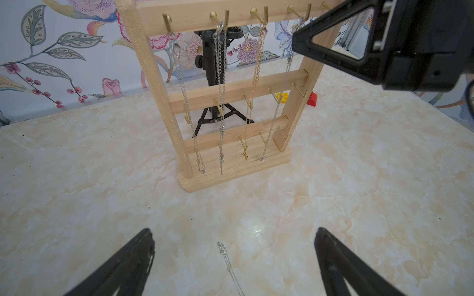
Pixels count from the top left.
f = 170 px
Estimate how far from the lens the pale wooden jewelry display stand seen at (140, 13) is. Answer in centimetres.
13.4 cm
Looking through the gripper camera, what's the vertical distance between the gripper's aim line and the pale wooden jewelry display stand? Answer in centimetres.
up: 11.5 cm
Looking down the gripper's axis, how far ahead of the tips is the black tripod? Answer in centimetres.
26.1 cm
How far left or right should I steer the arm to line up with the black tripod? Answer in centimetres.
left: 5.2 cm
Is the pale wooden jewelry display stand positioned to the left or right of the gripper in this frame?
left
